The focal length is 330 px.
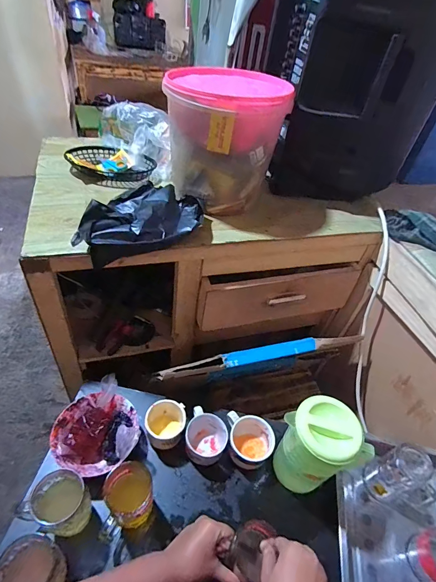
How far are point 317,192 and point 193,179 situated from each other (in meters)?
0.323

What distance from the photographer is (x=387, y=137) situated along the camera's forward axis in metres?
0.740

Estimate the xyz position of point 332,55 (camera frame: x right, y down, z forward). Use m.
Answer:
(0.221, -0.456, 0.648)

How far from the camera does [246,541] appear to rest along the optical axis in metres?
0.531

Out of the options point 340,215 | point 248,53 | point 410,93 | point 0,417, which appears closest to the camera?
point 410,93

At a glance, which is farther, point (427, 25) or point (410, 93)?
point (410, 93)

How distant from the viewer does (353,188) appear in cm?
81.9

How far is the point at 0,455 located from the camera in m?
1.342

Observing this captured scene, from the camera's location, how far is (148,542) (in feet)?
1.937

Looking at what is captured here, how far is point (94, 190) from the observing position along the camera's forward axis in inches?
31.80

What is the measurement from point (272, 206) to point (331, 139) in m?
0.192

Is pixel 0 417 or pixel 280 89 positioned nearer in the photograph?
pixel 280 89

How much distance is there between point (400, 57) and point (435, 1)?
0.084m

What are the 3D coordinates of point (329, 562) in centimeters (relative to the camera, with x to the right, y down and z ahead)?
(19.4, 47.1, 58.2)

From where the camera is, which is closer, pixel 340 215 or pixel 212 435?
pixel 212 435

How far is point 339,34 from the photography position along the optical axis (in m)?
0.625

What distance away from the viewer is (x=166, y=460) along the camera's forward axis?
26.11 inches

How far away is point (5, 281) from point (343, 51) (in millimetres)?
2096

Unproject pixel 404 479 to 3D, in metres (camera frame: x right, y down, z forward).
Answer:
(0.336, 0.339, 0.603)

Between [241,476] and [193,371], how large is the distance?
0.227 metres

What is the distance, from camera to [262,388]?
37.27 inches

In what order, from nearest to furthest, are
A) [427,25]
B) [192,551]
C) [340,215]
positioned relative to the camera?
[192,551] < [427,25] < [340,215]

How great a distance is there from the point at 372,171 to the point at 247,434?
0.664 meters
